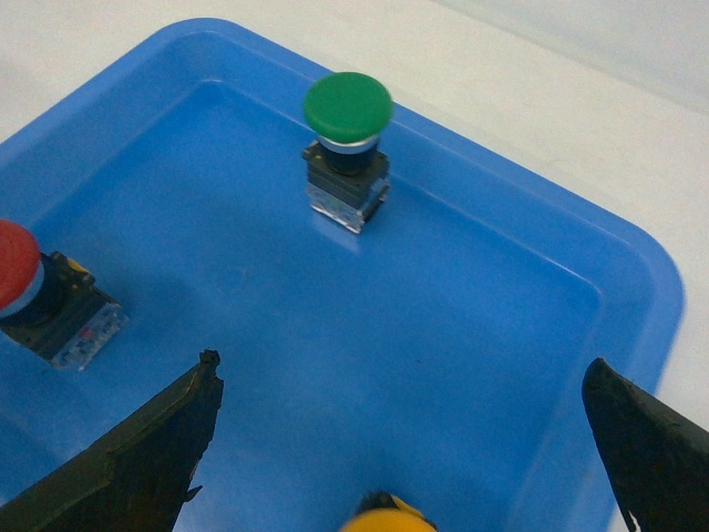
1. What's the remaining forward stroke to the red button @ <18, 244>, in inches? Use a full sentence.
The forward distance from the fingertips along the gripper's axis to the red button @ <18, 244> is 2.4 inches.
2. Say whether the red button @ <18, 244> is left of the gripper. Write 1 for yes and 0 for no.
1
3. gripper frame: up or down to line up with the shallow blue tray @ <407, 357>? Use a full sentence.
For pointing at the shallow blue tray @ <407, 357>, the required vertical shift in the gripper's own frame is down.
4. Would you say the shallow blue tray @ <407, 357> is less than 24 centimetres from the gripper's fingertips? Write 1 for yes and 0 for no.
1
